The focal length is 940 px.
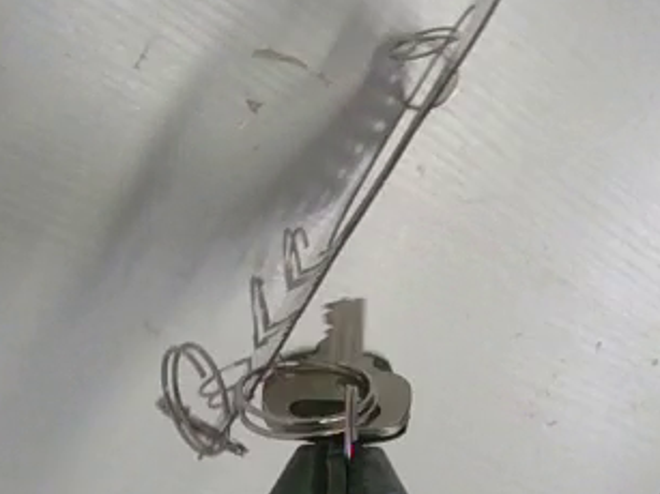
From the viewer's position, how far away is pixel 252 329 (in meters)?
0.32

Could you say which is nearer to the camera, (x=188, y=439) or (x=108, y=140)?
(x=108, y=140)

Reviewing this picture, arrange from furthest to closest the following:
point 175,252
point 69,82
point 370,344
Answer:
1. point 370,344
2. point 175,252
3. point 69,82

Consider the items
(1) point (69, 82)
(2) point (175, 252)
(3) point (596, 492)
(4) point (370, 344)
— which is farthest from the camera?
(3) point (596, 492)

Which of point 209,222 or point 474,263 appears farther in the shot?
point 474,263

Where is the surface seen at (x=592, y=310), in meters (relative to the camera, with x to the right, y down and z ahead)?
(0.101, 0.025, 0.357)

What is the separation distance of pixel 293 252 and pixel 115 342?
66 mm

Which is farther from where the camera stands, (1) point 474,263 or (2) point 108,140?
(1) point 474,263

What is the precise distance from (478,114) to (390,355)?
8.9 cm

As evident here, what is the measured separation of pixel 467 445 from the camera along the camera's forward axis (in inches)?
13.95

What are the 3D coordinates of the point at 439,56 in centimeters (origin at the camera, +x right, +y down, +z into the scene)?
(3.6, -6.2, 31.6)

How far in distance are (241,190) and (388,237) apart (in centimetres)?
5.4

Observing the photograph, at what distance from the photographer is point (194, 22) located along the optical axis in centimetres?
29.0

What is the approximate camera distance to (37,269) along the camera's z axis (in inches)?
11.51

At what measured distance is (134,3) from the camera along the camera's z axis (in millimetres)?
284

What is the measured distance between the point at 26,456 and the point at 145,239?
0.08 m

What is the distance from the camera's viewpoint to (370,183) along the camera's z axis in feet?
1.04

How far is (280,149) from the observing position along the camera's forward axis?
307 millimetres

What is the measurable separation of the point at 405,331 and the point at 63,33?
0.489 feet

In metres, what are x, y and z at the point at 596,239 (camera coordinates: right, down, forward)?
(0.100, -0.002, 0.350)

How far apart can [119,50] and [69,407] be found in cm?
11.4

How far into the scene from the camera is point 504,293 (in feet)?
1.13

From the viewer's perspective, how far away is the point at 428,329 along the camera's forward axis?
33.7 centimetres
